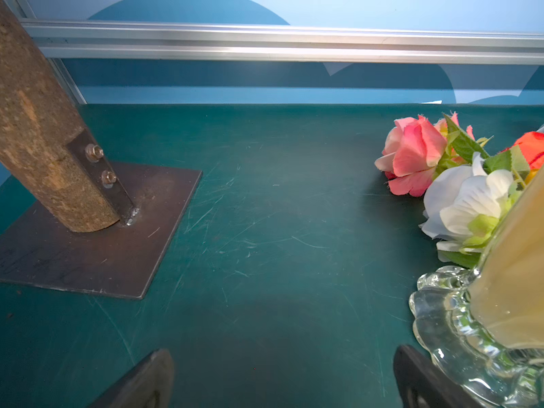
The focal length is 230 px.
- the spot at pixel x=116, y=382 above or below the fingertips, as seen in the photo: Below.
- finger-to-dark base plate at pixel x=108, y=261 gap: 165 mm.
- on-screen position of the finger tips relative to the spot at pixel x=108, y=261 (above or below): Below.
